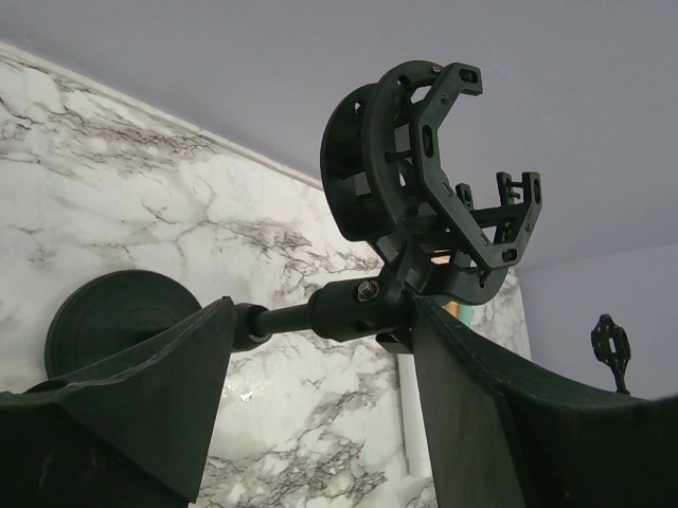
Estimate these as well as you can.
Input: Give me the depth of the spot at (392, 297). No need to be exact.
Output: 0.14 m
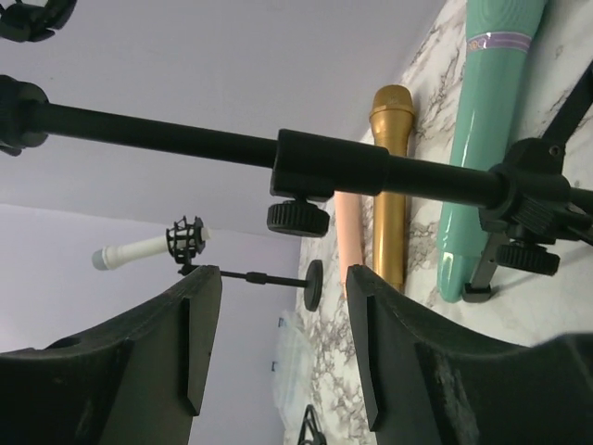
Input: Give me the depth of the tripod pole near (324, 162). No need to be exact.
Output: 0.13 m
